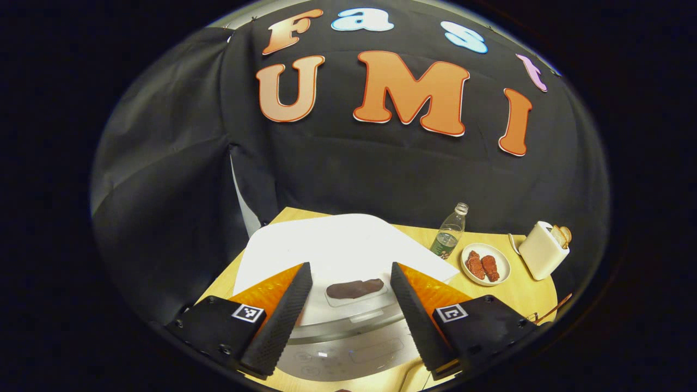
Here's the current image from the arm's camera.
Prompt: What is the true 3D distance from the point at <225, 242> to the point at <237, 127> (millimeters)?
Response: Roughly 693 millimeters

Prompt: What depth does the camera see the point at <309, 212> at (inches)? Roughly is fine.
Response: Roughly 28 inches

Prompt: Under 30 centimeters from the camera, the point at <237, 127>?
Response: No

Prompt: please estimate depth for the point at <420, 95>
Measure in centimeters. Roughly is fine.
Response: Roughly 40 centimeters

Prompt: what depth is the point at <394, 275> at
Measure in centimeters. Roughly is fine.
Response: Roughly 14 centimeters

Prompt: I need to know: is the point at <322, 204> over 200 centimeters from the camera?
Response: No

